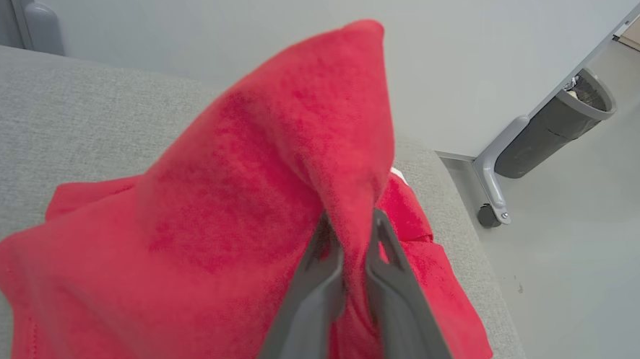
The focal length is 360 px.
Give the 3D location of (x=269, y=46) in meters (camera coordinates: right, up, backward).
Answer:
(-0.085, 0.224, -0.609)

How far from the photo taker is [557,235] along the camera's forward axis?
1.09 meters

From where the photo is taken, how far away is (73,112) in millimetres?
272

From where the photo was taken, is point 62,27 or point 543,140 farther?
point 543,140

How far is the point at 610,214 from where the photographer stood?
1.25m

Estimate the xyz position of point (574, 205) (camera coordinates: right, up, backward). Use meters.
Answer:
(0.908, -0.091, -1.213)

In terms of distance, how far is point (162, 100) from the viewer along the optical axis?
0.31m

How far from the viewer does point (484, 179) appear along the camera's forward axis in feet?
3.12

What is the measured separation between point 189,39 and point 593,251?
129.7cm

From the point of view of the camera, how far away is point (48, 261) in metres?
0.16

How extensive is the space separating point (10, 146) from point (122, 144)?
0.213 ft

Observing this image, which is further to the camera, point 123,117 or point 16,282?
point 123,117

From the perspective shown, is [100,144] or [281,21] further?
[281,21]

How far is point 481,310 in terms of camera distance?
0.935 feet

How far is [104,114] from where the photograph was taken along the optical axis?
281 mm

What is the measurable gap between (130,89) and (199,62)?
33.4 centimetres

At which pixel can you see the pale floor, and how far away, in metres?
(636,290), 1.048 metres

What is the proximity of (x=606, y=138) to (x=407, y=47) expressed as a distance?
1525 millimetres
